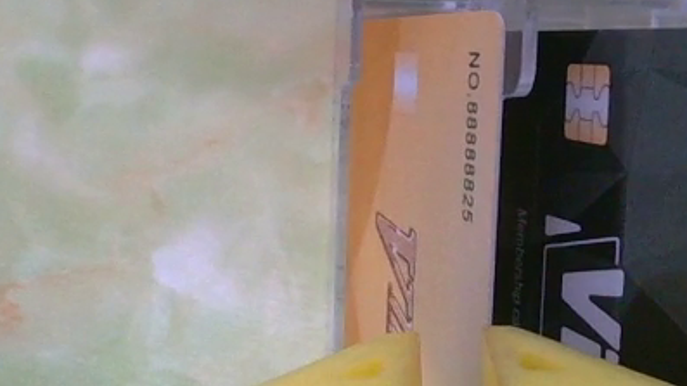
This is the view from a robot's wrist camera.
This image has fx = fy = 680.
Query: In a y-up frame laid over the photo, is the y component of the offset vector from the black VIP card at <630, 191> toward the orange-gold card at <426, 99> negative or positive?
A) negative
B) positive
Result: B) positive
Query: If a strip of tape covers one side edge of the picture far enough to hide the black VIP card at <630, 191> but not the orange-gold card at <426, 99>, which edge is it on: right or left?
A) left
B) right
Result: B) right
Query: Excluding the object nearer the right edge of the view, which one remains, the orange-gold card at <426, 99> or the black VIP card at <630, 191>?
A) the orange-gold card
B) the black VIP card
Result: A) the orange-gold card
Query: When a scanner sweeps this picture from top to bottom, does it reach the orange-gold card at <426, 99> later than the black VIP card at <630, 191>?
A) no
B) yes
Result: A) no
